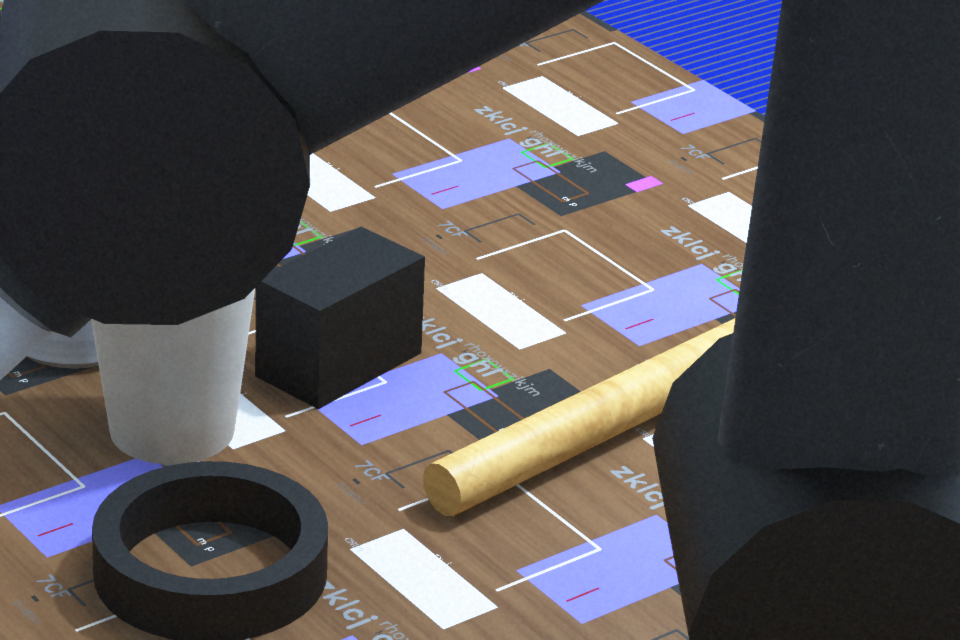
Give the depth of the block located at (339, 317) relative to the camera. Give it in metres. Answer in JSON.
Answer: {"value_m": 1.38}
Which of the spot at (41, 349) and the spot at (924, 174) is at the greater distance from the camera? Answer in JSON.
Answer: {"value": "spot at (41, 349)"}
How far does the camera sit from the spot at (110, 357), in metres? Answer in JSON.
Answer: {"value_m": 1.33}
